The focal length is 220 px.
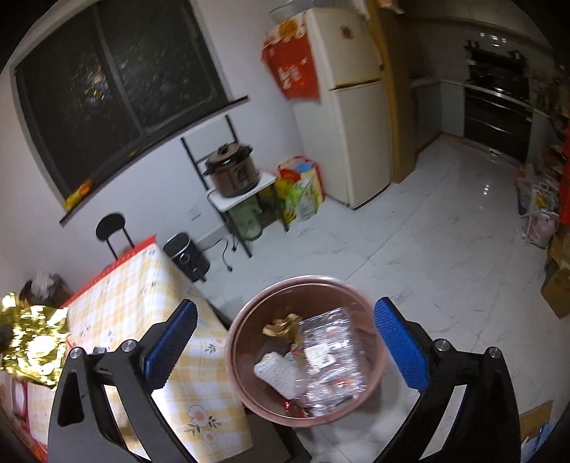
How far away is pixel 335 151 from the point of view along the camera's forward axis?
1.305 metres

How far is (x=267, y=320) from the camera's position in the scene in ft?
1.311

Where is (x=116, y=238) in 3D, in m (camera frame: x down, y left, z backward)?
(0.013, 1.185, -1.222)

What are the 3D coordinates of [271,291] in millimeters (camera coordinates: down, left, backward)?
(99, 21, -392)

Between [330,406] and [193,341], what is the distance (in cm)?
24.6

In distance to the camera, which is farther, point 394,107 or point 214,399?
point 394,107

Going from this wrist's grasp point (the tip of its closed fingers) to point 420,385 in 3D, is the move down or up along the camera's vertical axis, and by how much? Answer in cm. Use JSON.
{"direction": "down", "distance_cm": 1.9}

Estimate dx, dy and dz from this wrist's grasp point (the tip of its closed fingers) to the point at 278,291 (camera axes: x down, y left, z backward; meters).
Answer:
(0.064, 0.011, -0.264)

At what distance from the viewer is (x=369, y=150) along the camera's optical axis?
51.19 inches

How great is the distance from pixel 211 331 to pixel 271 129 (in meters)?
1.518

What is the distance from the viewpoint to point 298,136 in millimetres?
1677

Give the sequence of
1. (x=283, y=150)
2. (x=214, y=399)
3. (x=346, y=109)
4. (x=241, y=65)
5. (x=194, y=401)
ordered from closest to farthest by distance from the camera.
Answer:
(x=194, y=401), (x=214, y=399), (x=346, y=109), (x=241, y=65), (x=283, y=150)

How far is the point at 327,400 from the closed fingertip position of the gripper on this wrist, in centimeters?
23.8

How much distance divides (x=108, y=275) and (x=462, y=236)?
5.986 ft

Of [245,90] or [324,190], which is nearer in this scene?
[245,90]

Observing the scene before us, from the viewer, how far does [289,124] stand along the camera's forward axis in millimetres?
1588

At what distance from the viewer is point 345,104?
1033mm

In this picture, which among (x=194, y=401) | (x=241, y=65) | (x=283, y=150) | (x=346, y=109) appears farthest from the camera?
(x=283, y=150)

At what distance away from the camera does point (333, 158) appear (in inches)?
53.90

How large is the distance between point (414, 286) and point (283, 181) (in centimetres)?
112.8

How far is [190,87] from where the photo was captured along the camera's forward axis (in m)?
1.183

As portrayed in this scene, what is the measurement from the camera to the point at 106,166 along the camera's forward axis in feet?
3.502

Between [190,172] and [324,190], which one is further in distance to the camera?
[324,190]

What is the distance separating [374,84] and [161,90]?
4.610ft

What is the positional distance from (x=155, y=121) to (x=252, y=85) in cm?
71.8

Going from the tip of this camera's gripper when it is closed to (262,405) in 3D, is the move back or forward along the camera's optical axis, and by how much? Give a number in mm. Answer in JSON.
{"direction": "forward", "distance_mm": 124}

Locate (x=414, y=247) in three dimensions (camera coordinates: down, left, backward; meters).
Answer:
(0.063, -0.792, -1.155)
